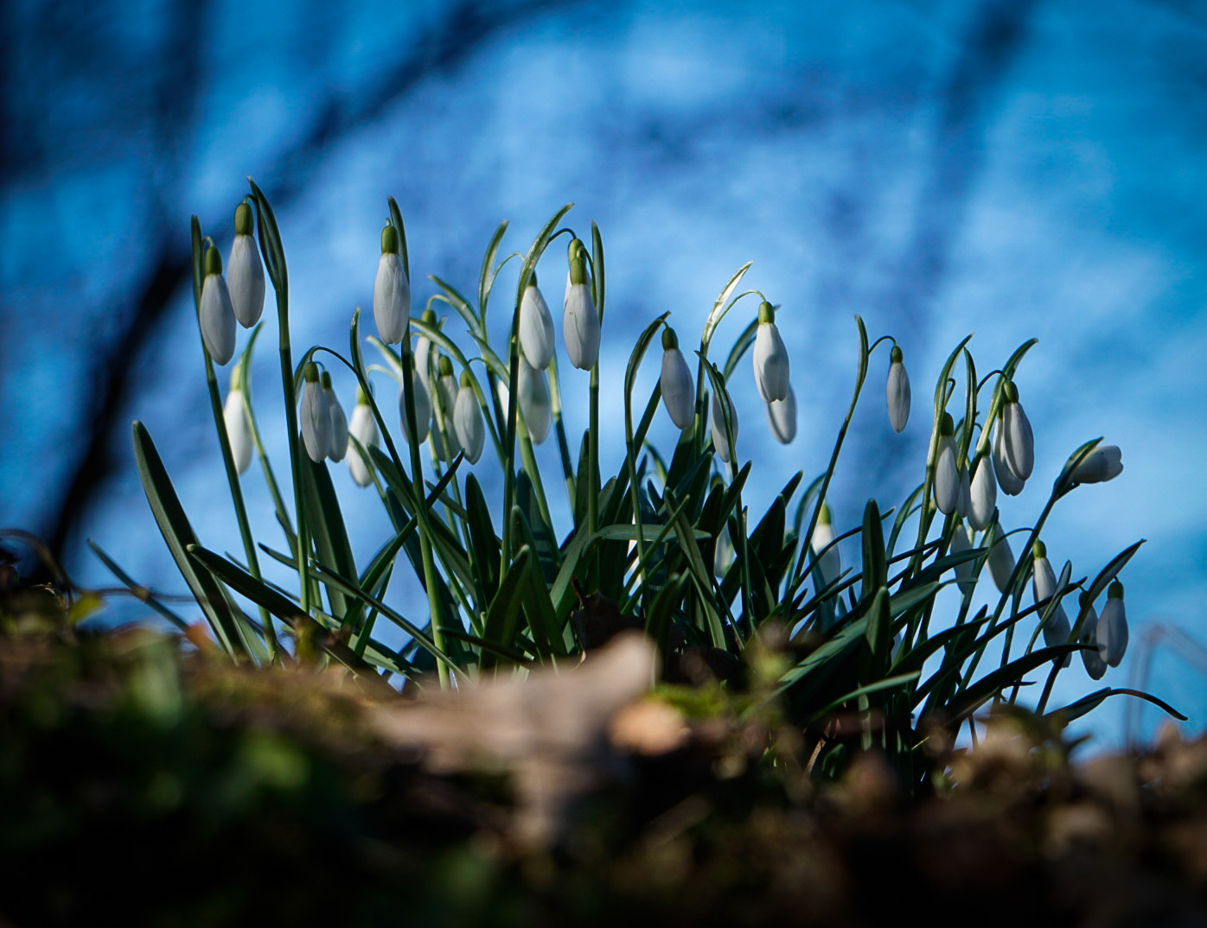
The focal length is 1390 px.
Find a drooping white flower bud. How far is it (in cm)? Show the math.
Pixel: (579, 314)
Endpoints: (575, 239), (584, 370)
Size in the image = sqrt((584 - 575)^2 + (370 - 239)^2) = 131 px
Real size: about 2.8 cm
Distance from the camera = focal length * real size / size in the image = 1390 * 2.8 / 131 = 29.7 cm
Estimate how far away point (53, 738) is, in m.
0.15
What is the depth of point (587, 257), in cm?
30.8
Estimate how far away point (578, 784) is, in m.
0.15
